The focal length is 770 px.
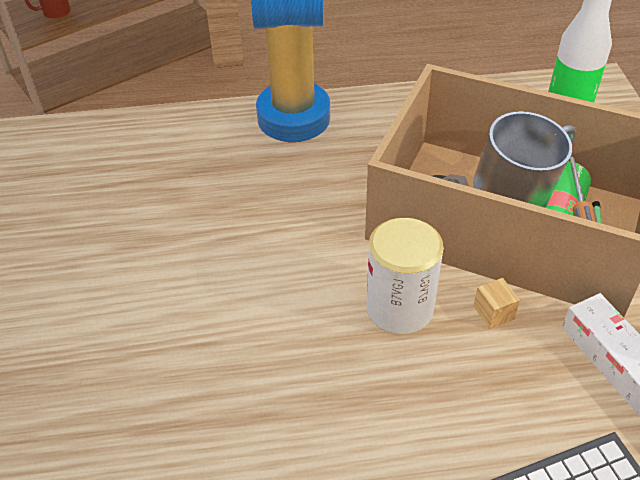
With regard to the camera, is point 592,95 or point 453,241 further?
point 592,95

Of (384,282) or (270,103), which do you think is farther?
(270,103)

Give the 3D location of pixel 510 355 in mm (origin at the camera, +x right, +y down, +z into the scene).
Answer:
(199, 121, 808)

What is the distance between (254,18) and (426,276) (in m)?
0.381

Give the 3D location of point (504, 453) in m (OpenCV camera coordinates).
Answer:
(0.175, 0.203, 0.734)

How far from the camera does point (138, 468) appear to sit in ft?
2.395

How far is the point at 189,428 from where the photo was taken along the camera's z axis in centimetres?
75.7

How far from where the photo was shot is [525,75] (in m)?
1.134

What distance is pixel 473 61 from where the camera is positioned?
88.40 inches

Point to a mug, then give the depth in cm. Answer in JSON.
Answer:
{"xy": [526, 149], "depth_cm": 89.8}

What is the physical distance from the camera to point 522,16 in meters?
2.401

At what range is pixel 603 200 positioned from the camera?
954 mm

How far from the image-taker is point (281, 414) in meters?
0.766

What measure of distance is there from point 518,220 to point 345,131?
0.334m

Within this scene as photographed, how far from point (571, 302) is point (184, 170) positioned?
0.506 metres

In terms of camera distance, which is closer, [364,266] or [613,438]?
[613,438]

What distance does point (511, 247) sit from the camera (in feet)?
2.724

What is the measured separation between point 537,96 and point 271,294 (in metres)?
0.389
